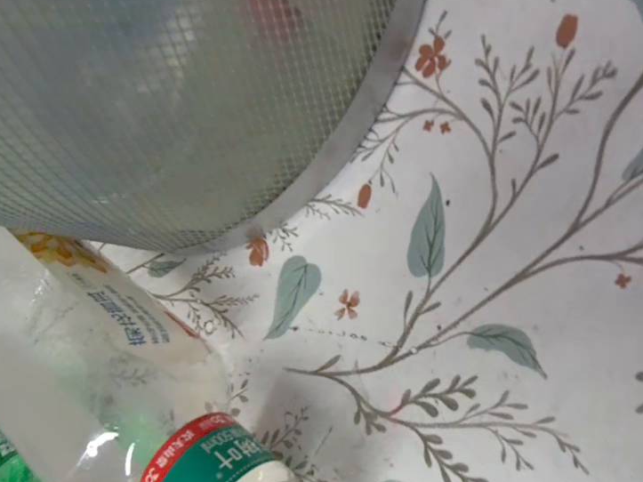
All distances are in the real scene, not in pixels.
Q1. how far away is the spot at column 94, row 359 from the spot at column 523, row 285
Reply in plain English.
A1. Straight line: 0.141 meters.

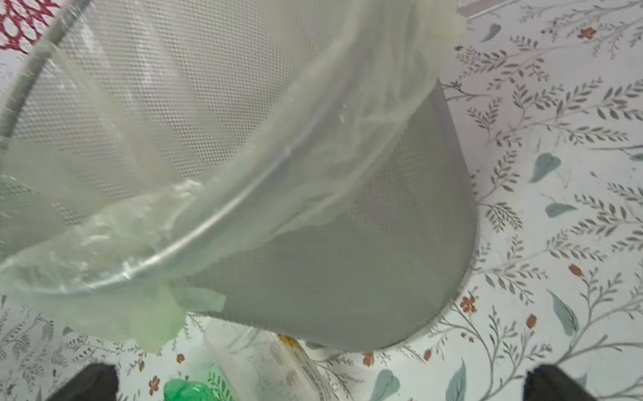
Q2. how far away is the spot at column 252, row 383 from the spot at column 574, row 111
Reply in plain English.
A2. Straight line: 0.359 meters.

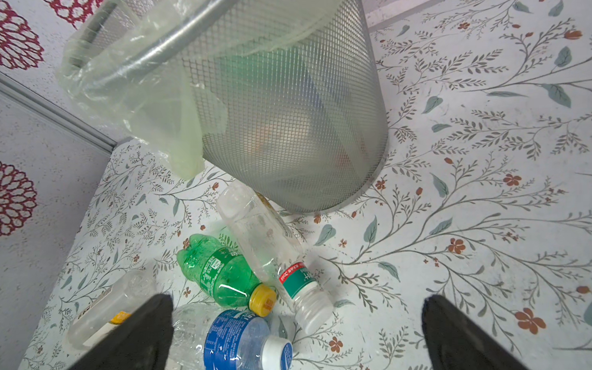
Q3. how far away is the spot at column 247, row 169 from the spot at column 409, row 216
Reply in plain English.
A3. Straight line: 0.199 meters.

